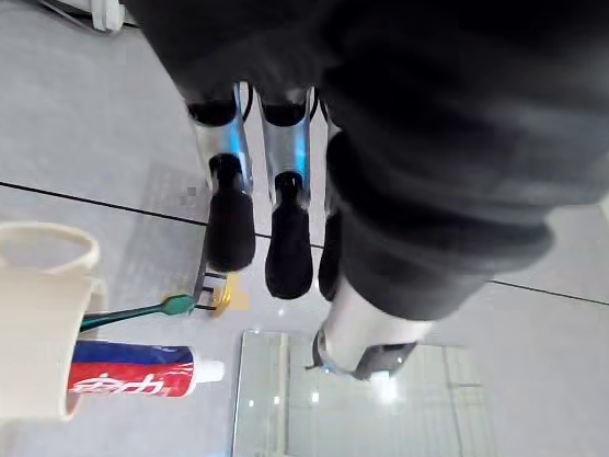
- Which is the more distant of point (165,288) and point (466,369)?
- When point (165,288) and point (466,369) are compared by camera distance, the farther is point (466,369).
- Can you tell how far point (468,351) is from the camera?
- The range from the camera to point (468,351) is 79.3 cm.
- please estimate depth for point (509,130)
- The picture puts point (509,130) at a depth of 6.4 cm.
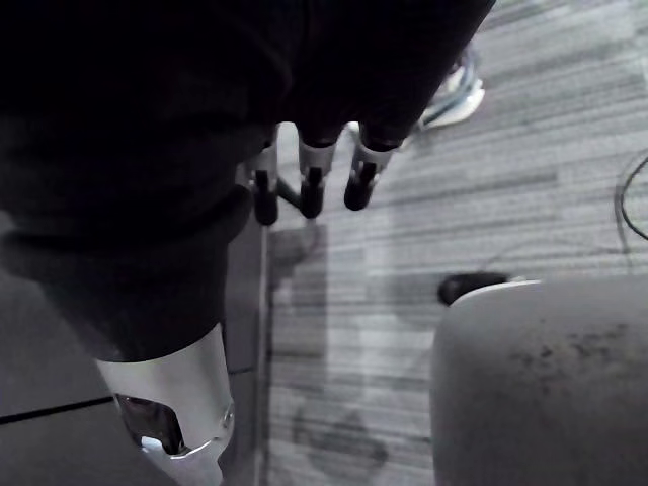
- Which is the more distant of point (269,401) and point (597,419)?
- When point (269,401) and point (597,419) are compared by camera distance, the farther is point (269,401).
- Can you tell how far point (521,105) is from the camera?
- The range from the camera to point (521,105) is 54.9 cm.
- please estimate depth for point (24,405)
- The picture puts point (24,405) at a depth of 22.7 cm.
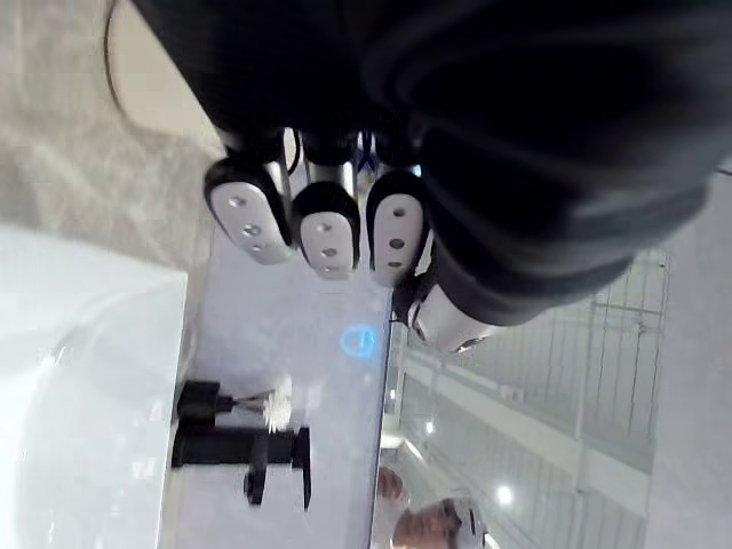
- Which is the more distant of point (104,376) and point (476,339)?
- When point (104,376) and point (476,339) are compared by camera distance, the farther is point (104,376).
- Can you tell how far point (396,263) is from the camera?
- The range from the camera to point (396,263) is 11.1 cm.
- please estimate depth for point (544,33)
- The picture puts point (544,33) at a depth of 5.0 cm.
